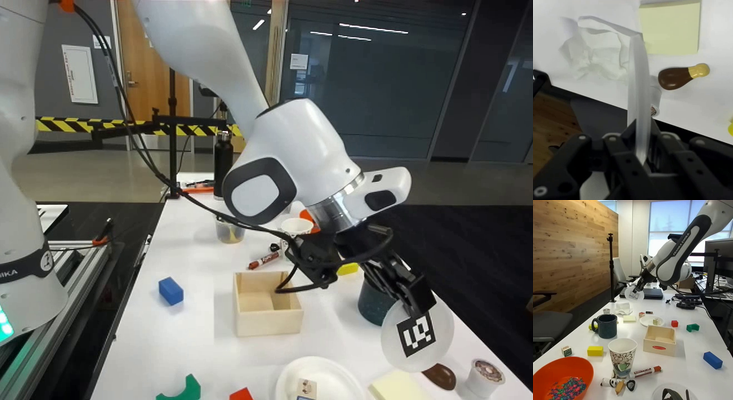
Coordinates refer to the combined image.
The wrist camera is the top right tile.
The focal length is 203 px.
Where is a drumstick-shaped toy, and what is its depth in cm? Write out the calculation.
Position in the image: (674, 78)
Edge pixels: (658, 80), (708, 73)
Span in pixels = √((708 − 658)² + (80 − 73)²) = 50 px
Physical span ≈ 8.2 cm
Depth = focal length × physical span ÷ span in pixels = 203 × 8.2 ÷ 50 = 33.3 cm
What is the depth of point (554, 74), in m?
0.51
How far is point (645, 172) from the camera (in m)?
0.09
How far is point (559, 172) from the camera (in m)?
0.09
